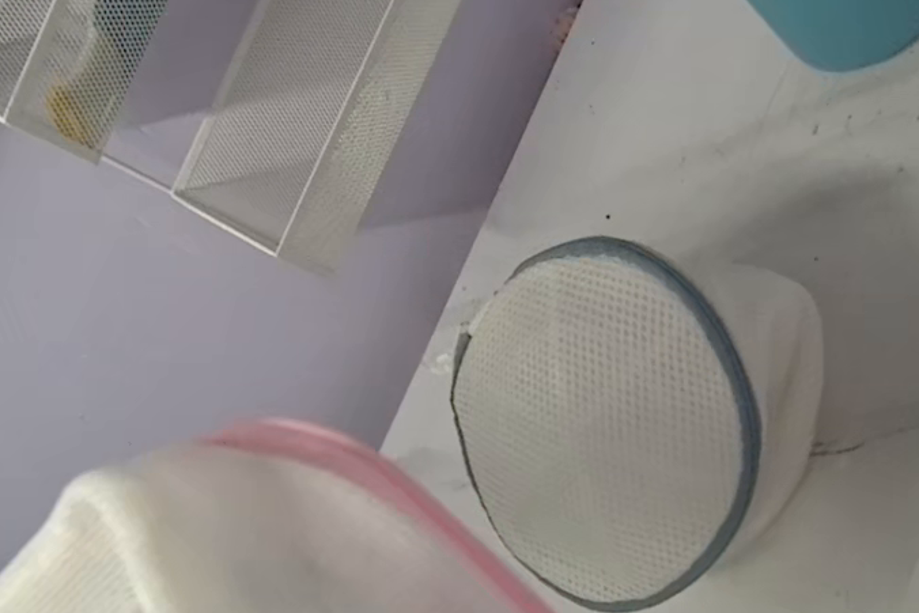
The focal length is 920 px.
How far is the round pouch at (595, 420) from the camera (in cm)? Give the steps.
True span ≈ 17.3 cm
Endpoints: (452, 391), (806, 465)
Apparent span = √((806 − 452)² + (465 − 391)²) = 362 px
Depth = focal length × true span / apparent span = 920 × 17.3 / 362 = 44.0 cm
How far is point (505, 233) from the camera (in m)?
0.73
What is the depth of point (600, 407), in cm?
40.8
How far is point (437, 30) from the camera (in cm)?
62.1
